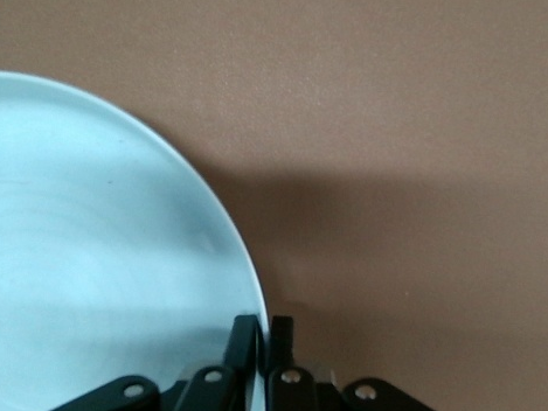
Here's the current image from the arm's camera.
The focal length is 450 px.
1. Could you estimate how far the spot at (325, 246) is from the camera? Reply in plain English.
The estimated depth of the spot at (325, 246) from the camera is 179 millimetres.
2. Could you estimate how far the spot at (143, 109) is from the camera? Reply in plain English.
The estimated depth of the spot at (143, 109) from the camera is 176 millimetres.
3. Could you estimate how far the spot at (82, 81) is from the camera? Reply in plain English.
The estimated depth of the spot at (82, 81) from the camera is 175 millimetres.
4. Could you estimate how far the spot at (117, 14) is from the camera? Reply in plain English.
The estimated depth of the spot at (117, 14) from the camera is 172 millimetres.
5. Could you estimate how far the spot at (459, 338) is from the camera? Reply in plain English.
The estimated depth of the spot at (459, 338) from the camera is 181 millimetres.
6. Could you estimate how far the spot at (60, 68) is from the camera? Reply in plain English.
The estimated depth of the spot at (60, 68) from the camera is 175 millimetres.
